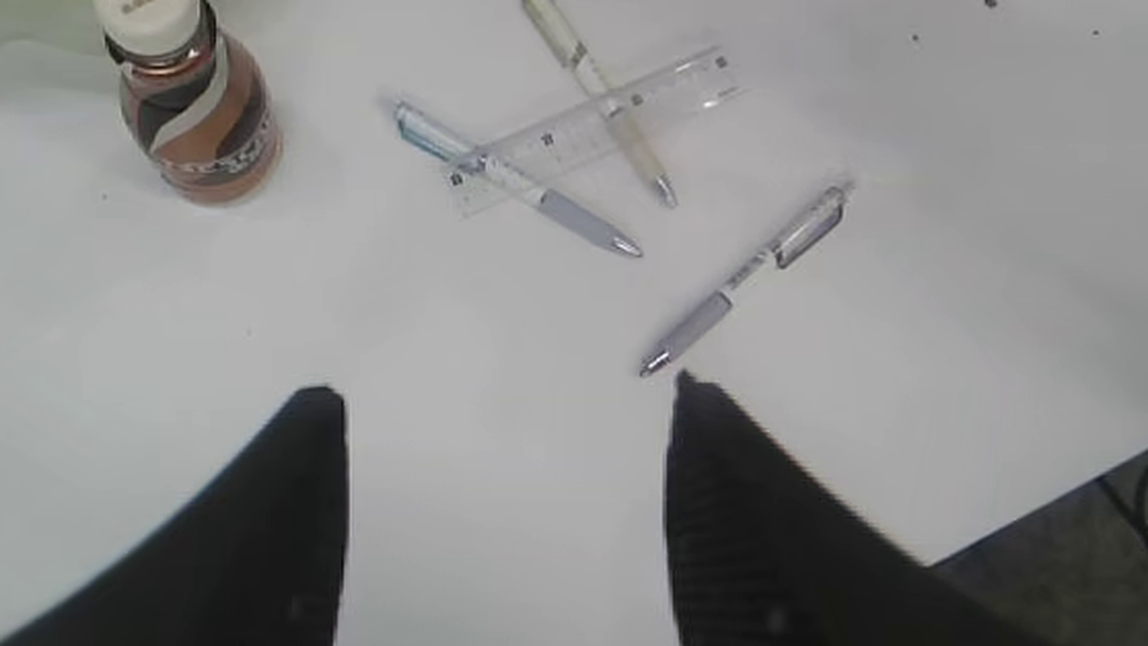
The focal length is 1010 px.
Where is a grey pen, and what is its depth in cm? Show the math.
Pixel: (437, 140)
Edges: (393, 114), (636, 256)
Span in pixels = sqrt((636 - 393)**2 + (256 - 114)**2) = 281 px
Actual span ~ 13.7 cm
Distance = focal length * actual span / span in pixels = 1010 * 13.7 / 281 = 49.2 cm
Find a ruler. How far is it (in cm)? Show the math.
Pixel: (692, 85)
Edges: (451, 193), (732, 69)
Span in pixels = sqrt((732 - 451)**2 + (193 - 69)**2) = 307 px
Actual span ~ 16.0 cm
Distance = focal length * actual span / span in pixels = 1010 * 16.0 / 307 = 52.6 cm
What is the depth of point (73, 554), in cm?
43.2
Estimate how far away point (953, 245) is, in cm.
51.0
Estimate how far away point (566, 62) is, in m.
0.513
